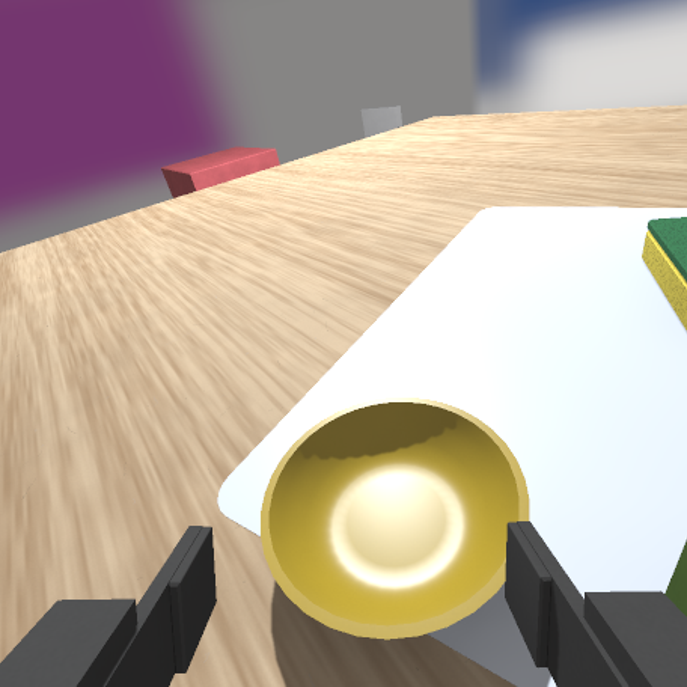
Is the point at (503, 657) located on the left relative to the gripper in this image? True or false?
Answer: False
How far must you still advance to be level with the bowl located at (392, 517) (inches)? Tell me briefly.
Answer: Approx. 1.9 inches.
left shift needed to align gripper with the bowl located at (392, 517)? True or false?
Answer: False
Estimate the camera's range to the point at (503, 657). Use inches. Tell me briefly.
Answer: 4.5 inches from the camera.
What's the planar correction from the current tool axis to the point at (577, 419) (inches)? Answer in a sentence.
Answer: Move 3.7 inches right and 0.3 inches up.
